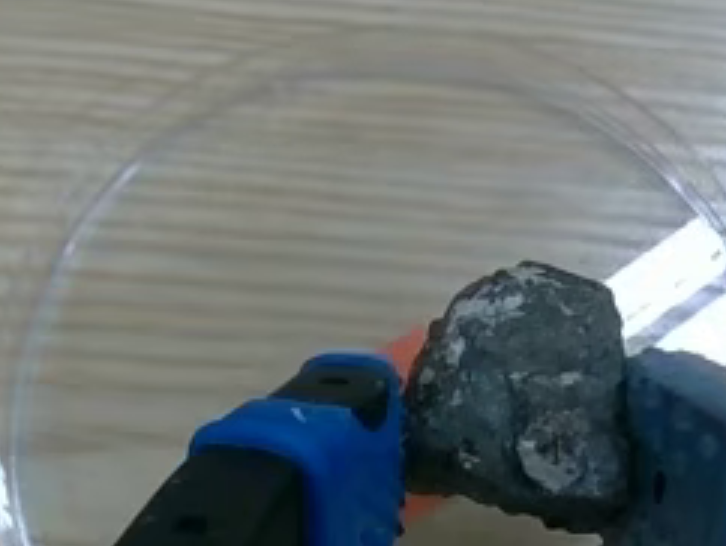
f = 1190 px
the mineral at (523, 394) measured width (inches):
1
